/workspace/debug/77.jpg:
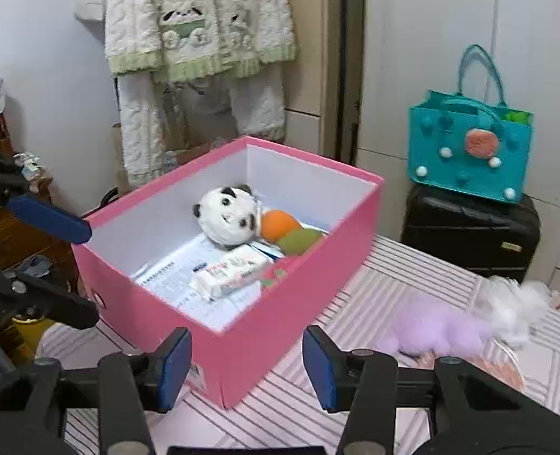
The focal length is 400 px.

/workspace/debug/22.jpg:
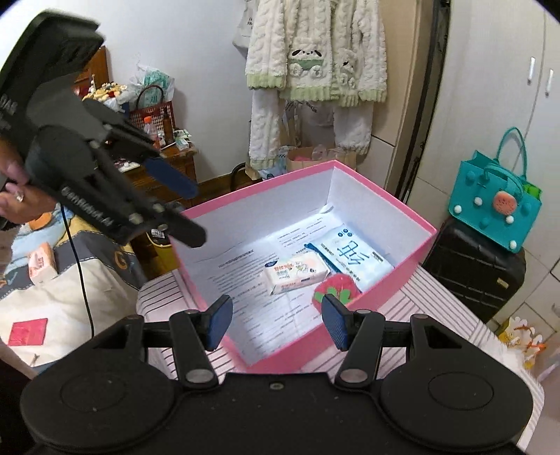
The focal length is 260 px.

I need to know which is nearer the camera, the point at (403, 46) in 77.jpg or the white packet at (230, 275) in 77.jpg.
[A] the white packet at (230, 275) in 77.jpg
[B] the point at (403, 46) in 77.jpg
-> [A] the white packet at (230, 275) in 77.jpg
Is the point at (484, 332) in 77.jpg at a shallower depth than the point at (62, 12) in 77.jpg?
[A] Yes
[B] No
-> [A] Yes
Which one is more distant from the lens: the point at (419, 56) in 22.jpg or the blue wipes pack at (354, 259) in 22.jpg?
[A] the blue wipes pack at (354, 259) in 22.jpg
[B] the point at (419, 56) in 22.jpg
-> [B] the point at (419, 56) in 22.jpg
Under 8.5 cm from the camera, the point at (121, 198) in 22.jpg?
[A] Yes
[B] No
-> [B] No
